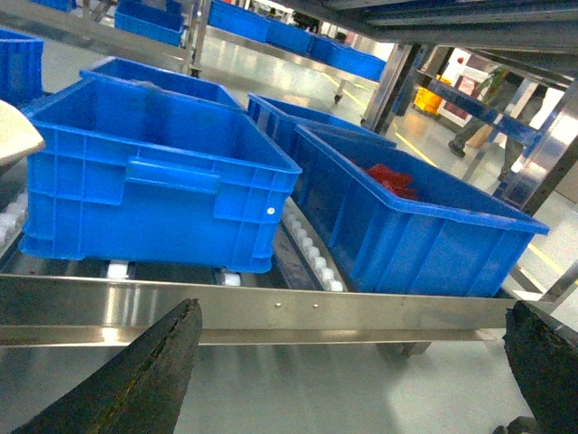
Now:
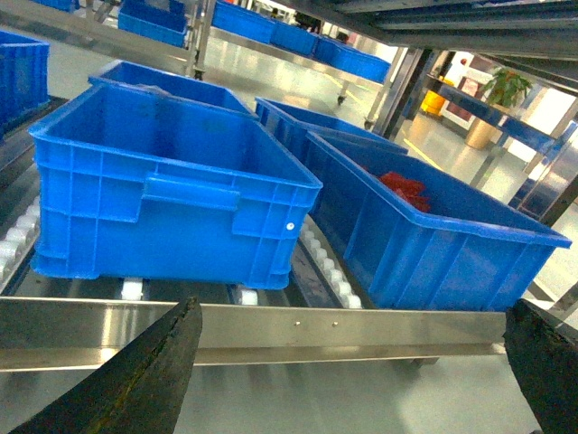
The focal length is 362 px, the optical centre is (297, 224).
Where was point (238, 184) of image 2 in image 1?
[218, 169]
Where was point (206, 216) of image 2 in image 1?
[188, 199]
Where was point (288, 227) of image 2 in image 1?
[269, 211]
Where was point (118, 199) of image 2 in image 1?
[102, 182]
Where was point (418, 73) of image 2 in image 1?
[407, 69]
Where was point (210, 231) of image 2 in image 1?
[193, 215]
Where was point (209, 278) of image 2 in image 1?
[193, 261]
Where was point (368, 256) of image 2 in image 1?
[350, 242]
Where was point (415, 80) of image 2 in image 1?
[405, 76]
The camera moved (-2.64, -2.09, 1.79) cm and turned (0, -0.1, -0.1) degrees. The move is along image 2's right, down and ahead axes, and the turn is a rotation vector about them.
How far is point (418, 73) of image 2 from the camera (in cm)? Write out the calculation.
Match in image 1: (407, 69)
Lens distortion: small
Corrected for the turn = (407, 69) rotated by (0, 0.1, 0.1) degrees = (408, 69)
Shift in x = 408 − 418 = -10 px
Pixels from centre = 408 − 297 = 111 px
Depth = (focal length × move right − pixels from centre × move ahead) ÷ shift = (362 × (-2.64) − 111 × 1.79) ÷ (-10) = (-955.68 − 198.69) ÷ (-10) = -1154.37 ÷ (-10) = 115.4 cm
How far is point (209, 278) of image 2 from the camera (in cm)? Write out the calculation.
Match in image 1: (193, 261)
Lens distortion: small
Corrected for the turn = (193, 261) rotated by (0, 0.1, 0.1) degrees = (194, 261)
Shift in y = 261 − 278 = -17 px
Pixels from centre = 261 − 224 = 37 px
Depth = (focal length × move down − pixels from centre × move ahead) ÷ shift = (362 × (-2.09) − 37 × 1.79) ÷ (-17) = (-756.58 − 66.23) ÷ (-17) = -822.81 ÷ (-17) = 48.4 cm
